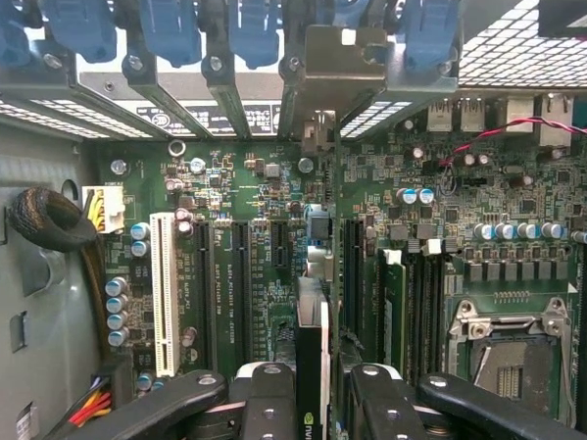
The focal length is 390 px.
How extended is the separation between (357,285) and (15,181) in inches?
6.58

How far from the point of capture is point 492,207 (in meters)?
0.221

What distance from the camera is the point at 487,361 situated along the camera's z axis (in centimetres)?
22.6

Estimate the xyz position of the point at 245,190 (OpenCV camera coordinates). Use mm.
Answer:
(-26, -16, 213)

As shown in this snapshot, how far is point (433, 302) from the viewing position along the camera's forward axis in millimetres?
221

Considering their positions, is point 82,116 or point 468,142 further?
point 468,142

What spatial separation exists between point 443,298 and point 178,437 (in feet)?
0.573

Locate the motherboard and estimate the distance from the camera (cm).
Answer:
(454, 196), 21.9 cm

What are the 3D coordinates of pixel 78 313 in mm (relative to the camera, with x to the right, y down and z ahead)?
(-109, 48, 196)

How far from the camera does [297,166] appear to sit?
0.213 m

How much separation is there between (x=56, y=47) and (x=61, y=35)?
1.1 centimetres

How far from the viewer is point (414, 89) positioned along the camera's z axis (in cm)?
10.5

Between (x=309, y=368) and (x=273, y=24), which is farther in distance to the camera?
(x=309, y=368)

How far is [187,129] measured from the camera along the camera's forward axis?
7.61 inches

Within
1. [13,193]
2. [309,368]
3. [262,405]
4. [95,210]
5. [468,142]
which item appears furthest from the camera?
[468,142]

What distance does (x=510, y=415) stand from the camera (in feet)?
0.277

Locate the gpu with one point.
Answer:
(313, 325)

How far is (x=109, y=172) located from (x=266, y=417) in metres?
0.171

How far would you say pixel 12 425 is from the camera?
14.8cm
